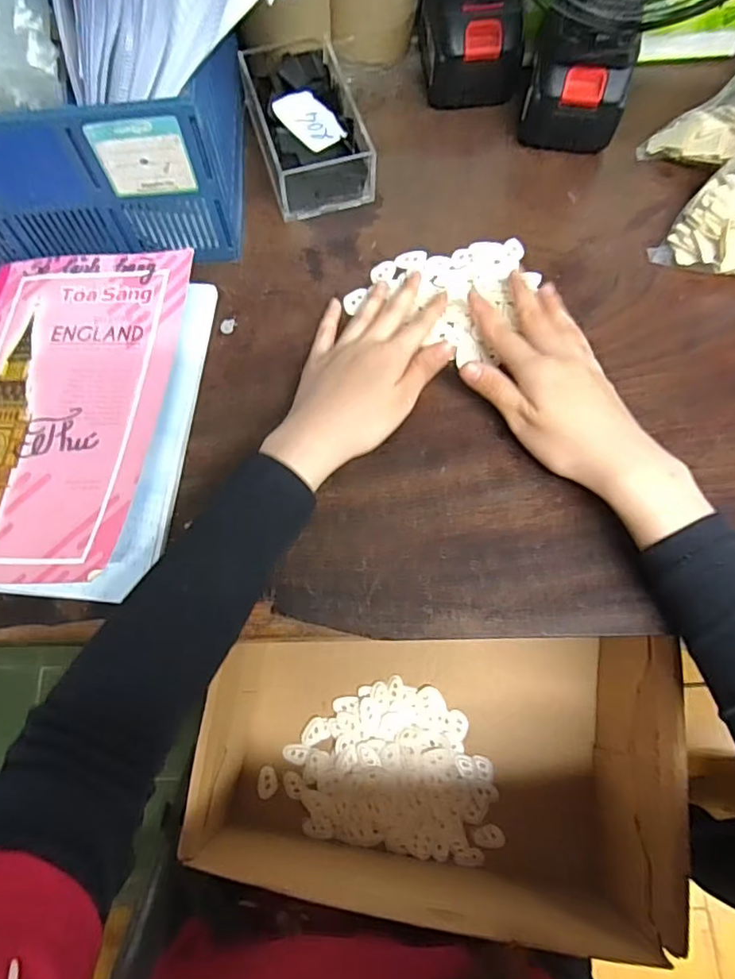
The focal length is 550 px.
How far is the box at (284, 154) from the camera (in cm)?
47.9
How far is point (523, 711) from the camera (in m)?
0.39
